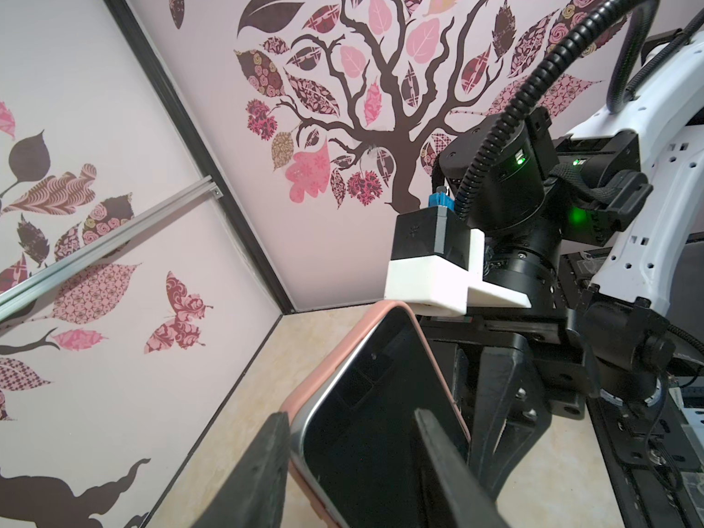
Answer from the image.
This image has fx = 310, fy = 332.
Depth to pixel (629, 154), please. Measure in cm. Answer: around 24 cm
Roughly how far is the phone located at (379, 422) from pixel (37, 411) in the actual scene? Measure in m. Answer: around 0.66 m
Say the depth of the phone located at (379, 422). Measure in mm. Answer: around 119 mm
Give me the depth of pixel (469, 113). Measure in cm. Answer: around 59 cm
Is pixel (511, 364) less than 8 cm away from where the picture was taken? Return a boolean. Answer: false
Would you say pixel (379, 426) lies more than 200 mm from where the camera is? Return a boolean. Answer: false
